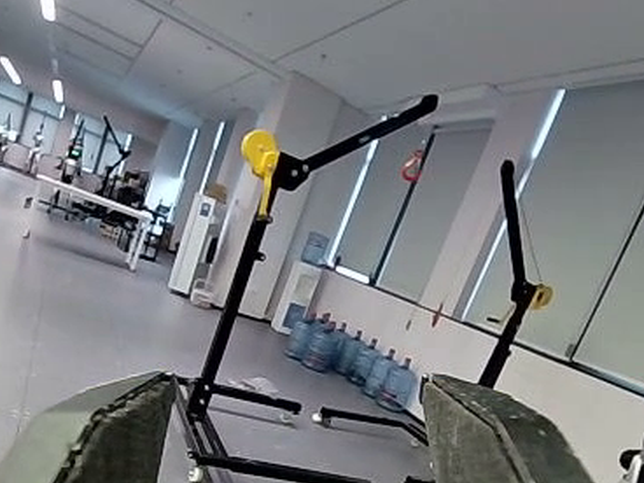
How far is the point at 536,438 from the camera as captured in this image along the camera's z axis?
2.66 inches

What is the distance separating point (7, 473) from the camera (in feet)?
0.191

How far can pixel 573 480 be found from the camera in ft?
0.200

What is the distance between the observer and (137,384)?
8.3 centimetres

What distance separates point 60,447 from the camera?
63 mm

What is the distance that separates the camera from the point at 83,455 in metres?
0.062

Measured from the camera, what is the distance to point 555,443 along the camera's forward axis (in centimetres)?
6.7

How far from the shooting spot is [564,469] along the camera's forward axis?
0.062 metres

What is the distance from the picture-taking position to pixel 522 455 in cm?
6.4
